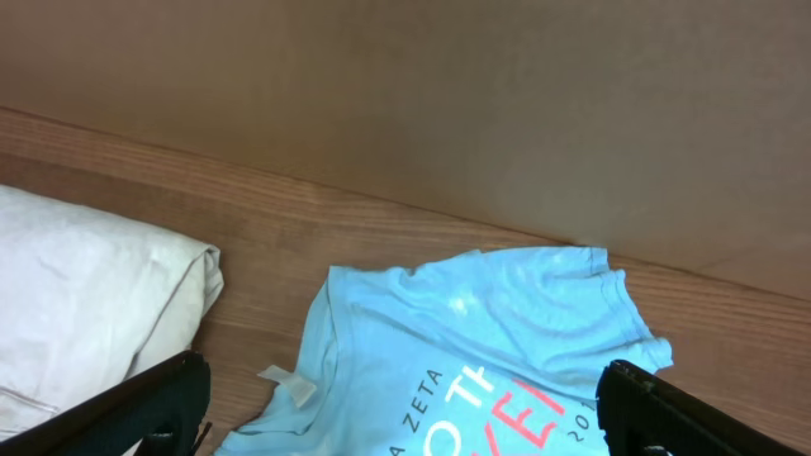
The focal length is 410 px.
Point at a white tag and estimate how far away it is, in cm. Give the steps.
Pixel: (299, 386)
Edges: (270, 366), (308, 398)
Span in pixels = √((308 − 270)² + (398 − 366)²) = 50 px
Physical span ≈ 4.6 cm
Distance from the camera = focal length × physical span ÷ span in pixels = 410 × 4.6 ÷ 50 = 37.7 cm
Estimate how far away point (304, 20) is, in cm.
23.5
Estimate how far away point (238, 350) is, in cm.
38.4
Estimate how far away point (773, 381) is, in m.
0.434
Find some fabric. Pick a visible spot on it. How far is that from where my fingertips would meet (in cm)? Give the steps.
Where the fingertips would meet: at (402, 374), depth ≈ 9.5 cm
Fabric: at (460, 348), depth ≈ 40.8 cm
Ahead = object depth − fingertip depth = 40.8 − 9.5 = 31.3 cm
Right of the fingertips ≈ 5.4 cm
Down from the fingertips ≈ 8.5 cm
Distance = √(ahead² + right² + down²) = √(31.3² + 5.4² + 8.5²) = 32.9 cm
